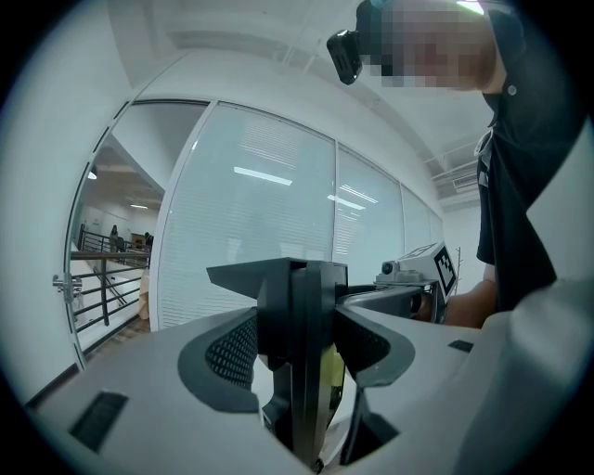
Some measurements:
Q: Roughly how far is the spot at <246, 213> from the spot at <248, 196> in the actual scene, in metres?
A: approx 0.11 metres
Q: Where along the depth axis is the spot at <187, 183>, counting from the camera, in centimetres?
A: Close to 68 centimetres.
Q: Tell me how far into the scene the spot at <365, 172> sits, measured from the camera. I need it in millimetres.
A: Depth: 1253 millimetres.
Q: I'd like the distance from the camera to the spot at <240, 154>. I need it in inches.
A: Around 32 inches.
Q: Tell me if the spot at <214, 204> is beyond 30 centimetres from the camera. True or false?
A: True.
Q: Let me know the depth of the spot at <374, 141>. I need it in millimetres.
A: Estimated at 1392 millimetres.
